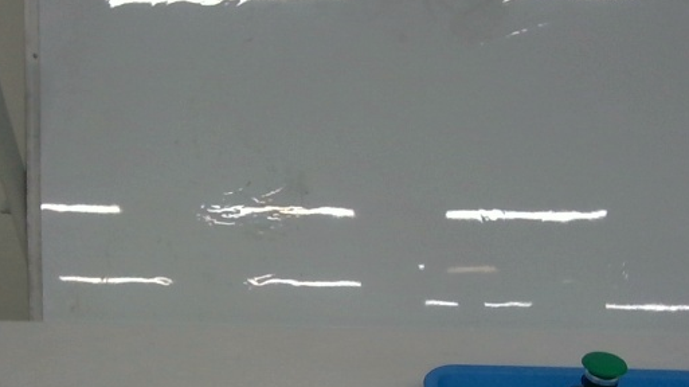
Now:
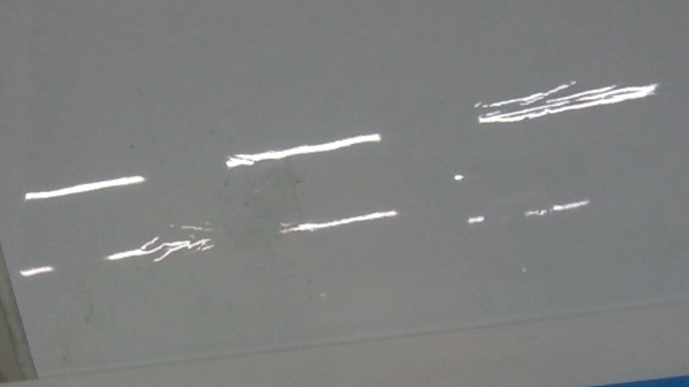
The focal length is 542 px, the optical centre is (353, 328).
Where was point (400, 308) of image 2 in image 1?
[370, 306]
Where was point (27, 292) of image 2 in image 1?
[54, 245]
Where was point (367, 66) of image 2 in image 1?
[374, 116]
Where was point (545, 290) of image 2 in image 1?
[485, 309]
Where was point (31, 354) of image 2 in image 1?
[43, 299]
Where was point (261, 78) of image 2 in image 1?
[291, 109]
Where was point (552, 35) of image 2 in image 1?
[512, 120]
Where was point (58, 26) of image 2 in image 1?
[137, 40]
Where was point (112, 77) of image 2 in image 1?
[171, 86]
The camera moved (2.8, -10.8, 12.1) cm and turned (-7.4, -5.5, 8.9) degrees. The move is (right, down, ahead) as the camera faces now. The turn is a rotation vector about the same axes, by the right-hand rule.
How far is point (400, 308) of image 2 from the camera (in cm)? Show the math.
In image 1: (370, 306)
Lens distortion: small
Corrected for the turn = (370, 306) rotated by (7.4, 5.5, -8.9) degrees = (414, 228)
Shift in y = 228 − 308 = -80 px
Pixels from centre = 228 − 328 = -100 px
Depth = (focal length × move down − pixels from centre × move ahead) / shift = (542 × (-10.8) − (-100) × 12.1) / (-80) = (-5853.6 − (-1210)) / (-80) = -4643.6 / (-80) = 58.0 cm
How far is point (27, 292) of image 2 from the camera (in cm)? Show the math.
In image 1: (54, 245)
Lens distortion: small
Corrected for the turn = (54, 245) rotated by (7.4, 5.5, -8.9) degrees = (99, 220)
Shift in x = 99 − 27 = 72 px
Pixels from centre = 99 − 353 = -254 px
Depth = (focal length × move right − pixels from centre × move ahead) / shift = (542 × 2.8 − (-254) × 12.1) / 72 = (1517.6 − (-3073.4)) / 72 = 4591 / 72 = 63.8 cm
